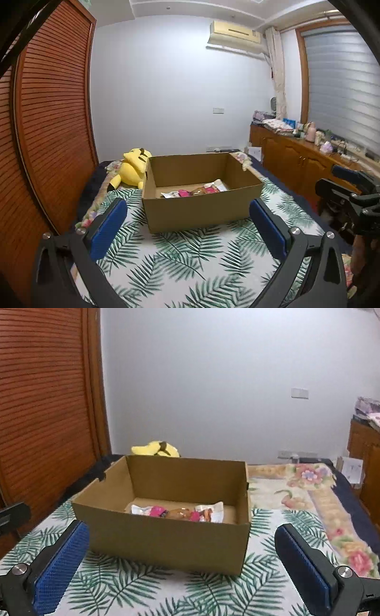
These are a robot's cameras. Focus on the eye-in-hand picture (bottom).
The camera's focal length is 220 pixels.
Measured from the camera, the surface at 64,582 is 8 centimetres away.
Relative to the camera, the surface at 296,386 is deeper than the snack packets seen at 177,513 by 132 centimetres.
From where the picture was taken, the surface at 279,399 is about 188 centimetres away.
